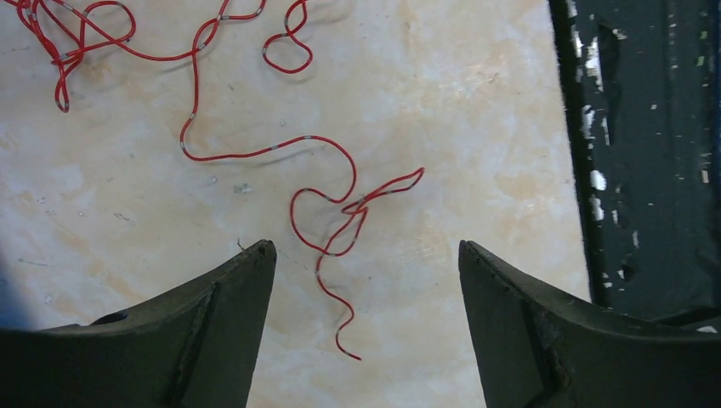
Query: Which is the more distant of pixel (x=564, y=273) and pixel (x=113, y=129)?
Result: pixel (x=564, y=273)
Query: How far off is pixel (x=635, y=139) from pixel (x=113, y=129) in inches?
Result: about 10.2 inches
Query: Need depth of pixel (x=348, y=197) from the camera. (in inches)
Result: about 7.5 inches
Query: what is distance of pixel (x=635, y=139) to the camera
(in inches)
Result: about 7.2 inches
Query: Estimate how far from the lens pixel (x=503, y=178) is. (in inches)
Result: about 7.5 inches
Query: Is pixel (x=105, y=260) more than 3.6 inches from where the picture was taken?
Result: yep
